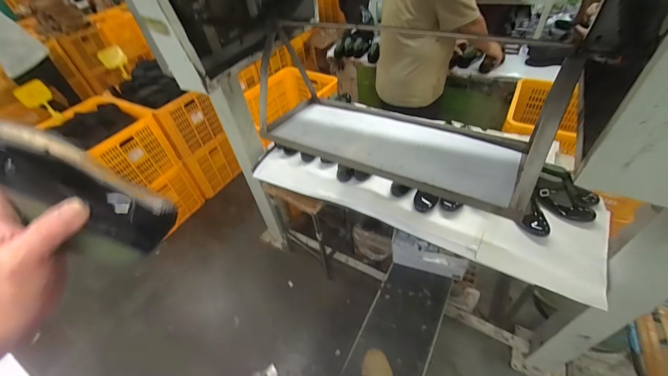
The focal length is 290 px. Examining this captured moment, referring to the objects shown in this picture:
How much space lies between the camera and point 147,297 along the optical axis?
1.68 metres

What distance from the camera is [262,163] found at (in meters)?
1.33

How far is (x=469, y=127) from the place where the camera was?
128.0 centimetres

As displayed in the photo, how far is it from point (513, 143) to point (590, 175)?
0.45 meters

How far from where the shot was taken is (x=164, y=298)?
1.68 m

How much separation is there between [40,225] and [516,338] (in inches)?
60.61

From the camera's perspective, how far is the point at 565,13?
2002 mm

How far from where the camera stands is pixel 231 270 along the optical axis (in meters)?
1.77

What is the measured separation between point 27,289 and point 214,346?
1.49 metres

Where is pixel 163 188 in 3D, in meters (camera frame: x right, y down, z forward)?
(-1.081, 0.005, 1.870)

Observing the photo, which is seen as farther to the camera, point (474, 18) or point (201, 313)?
point (201, 313)

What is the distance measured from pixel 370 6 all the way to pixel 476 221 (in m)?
1.77

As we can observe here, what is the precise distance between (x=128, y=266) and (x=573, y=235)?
2.14 metres

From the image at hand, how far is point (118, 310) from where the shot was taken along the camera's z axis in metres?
1.60

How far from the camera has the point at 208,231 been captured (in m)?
1.94

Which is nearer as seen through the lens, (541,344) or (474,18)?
(541,344)

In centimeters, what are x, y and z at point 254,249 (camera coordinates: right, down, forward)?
(-49.0, 37.9, 182.6)

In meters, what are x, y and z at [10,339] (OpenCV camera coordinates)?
(-0.275, 0.129, 0.250)

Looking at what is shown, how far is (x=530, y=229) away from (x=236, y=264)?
1.52 m

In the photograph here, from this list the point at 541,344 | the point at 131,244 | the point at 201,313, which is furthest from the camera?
the point at 201,313

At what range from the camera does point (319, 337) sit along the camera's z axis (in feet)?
4.67

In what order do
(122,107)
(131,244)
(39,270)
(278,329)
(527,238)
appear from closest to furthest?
(39,270)
(131,244)
(527,238)
(278,329)
(122,107)

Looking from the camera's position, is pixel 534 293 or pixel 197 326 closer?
pixel 534 293
